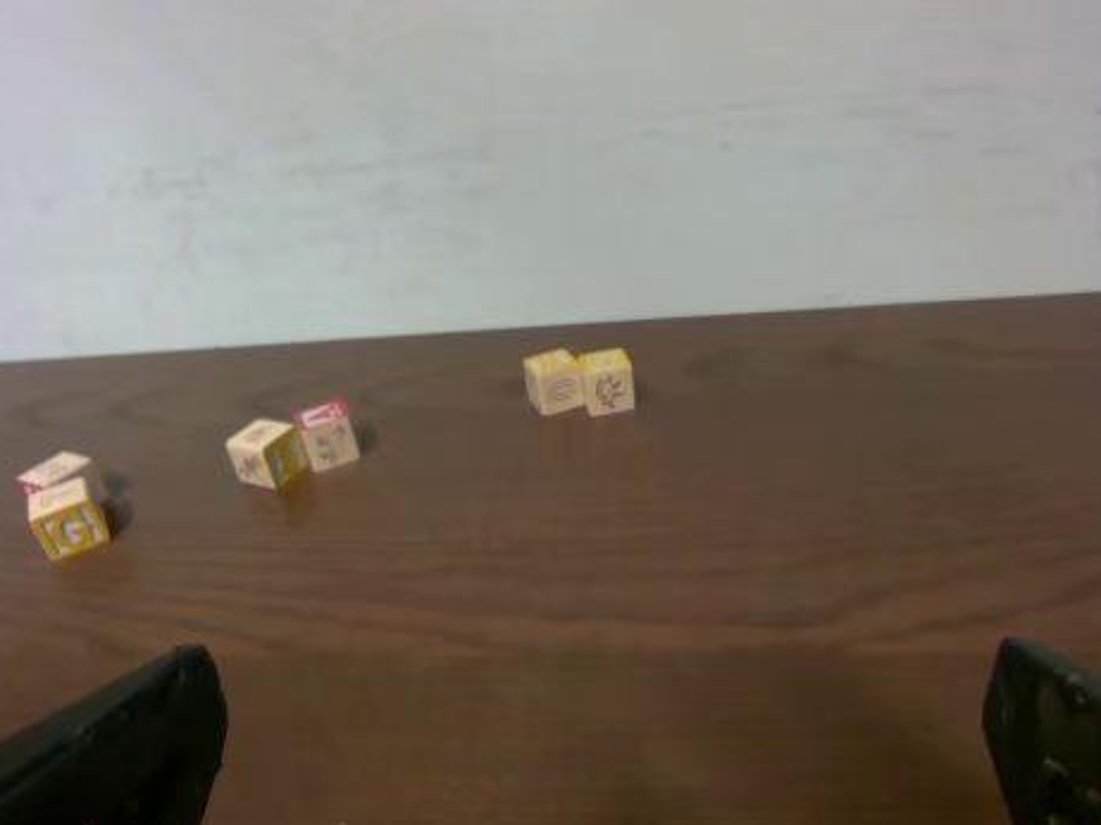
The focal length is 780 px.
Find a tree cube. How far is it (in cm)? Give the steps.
Position in the image: (265, 449)
Edges: (251, 422), (282, 484)
Apparent span = sqrt((282 - 251)^2 + (484 - 422)^2) = 69 px
True span: about 4.1 cm
Depth = focal length * true span / apparent span = 780 * 4.1 / 69 = 46.3 cm
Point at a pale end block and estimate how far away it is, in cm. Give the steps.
Position in the image: (551, 370)
Edges: (547, 354), (561, 412)
Apparent span = sqrt((561 - 547)^2 + (412 - 354)^2) = 60 px
True span: about 3.8 cm
Depth = focal length * true span / apparent span = 780 * 3.8 / 60 = 49.4 cm
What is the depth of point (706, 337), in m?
0.565
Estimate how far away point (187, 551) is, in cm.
41.7
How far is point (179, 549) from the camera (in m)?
0.420
